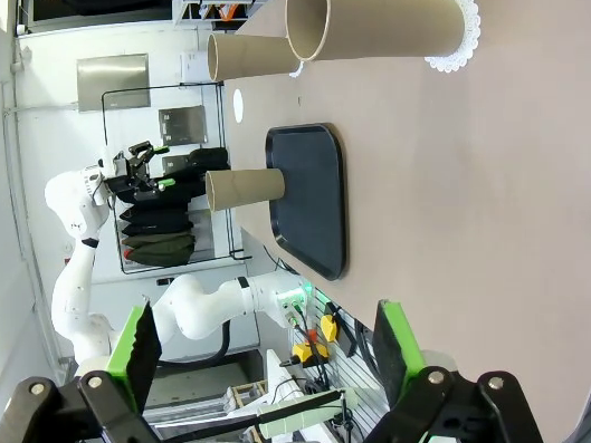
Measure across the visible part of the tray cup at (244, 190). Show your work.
Actual size ≈ 7.1 cm
Edge pixels: (243, 169), (246, 204)
Apparent size = √((246 - 243)² + (204 - 169)²) = 35 px
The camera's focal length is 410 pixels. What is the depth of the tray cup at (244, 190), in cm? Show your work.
Depth = focal length × actual size / apparent size = 410 × 7.1 / 35 = 83.2 cm
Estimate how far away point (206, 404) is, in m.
4.251
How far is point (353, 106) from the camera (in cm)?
55.8
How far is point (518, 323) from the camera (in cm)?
31.2
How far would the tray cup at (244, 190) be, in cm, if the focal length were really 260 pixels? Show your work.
Depth = focal length × actual size / apparent size = 260 × 7.1 / 35 = 52.7 cm
